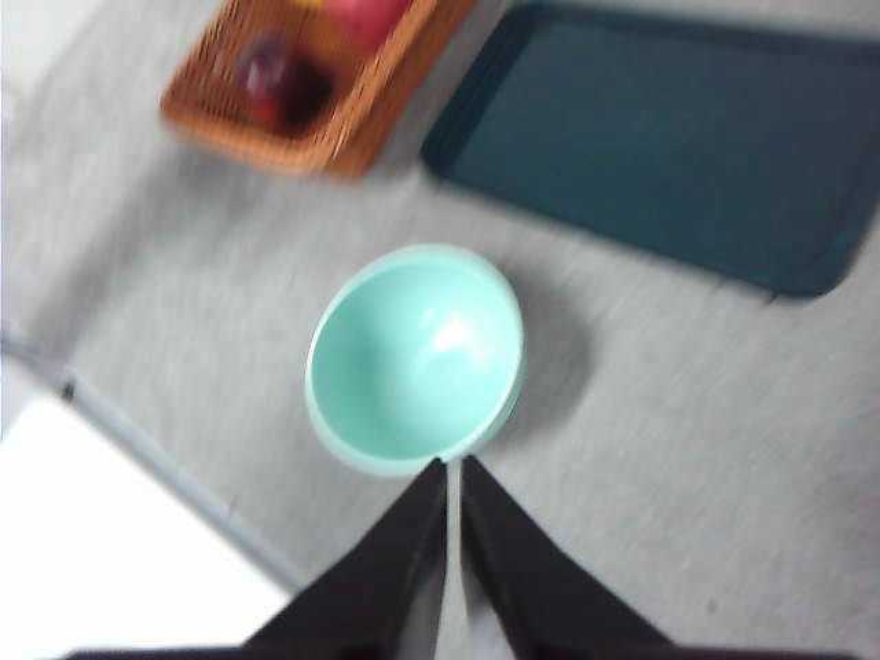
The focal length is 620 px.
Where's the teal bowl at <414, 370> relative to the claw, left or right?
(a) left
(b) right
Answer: a
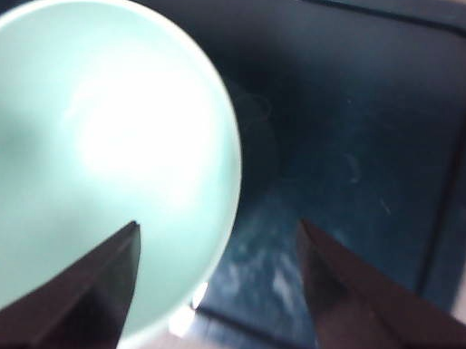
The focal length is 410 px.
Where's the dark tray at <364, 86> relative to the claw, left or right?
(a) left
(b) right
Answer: b
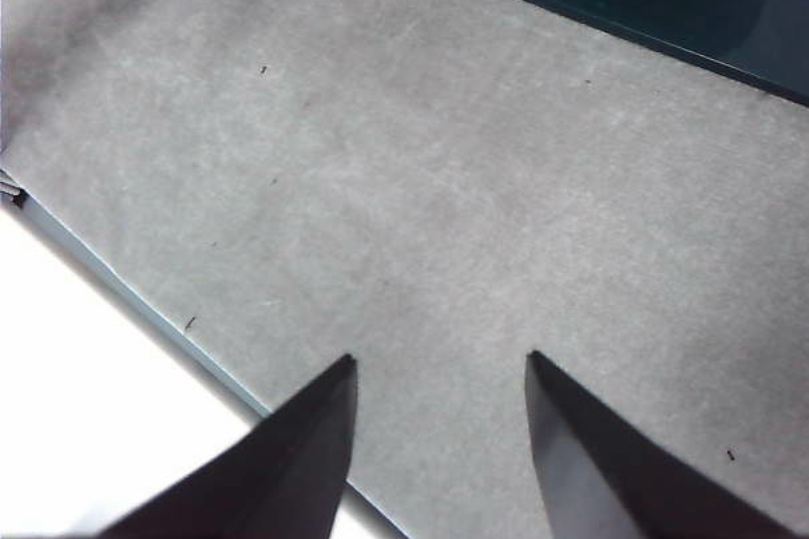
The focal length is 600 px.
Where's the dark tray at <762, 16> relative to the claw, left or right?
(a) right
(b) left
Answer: a
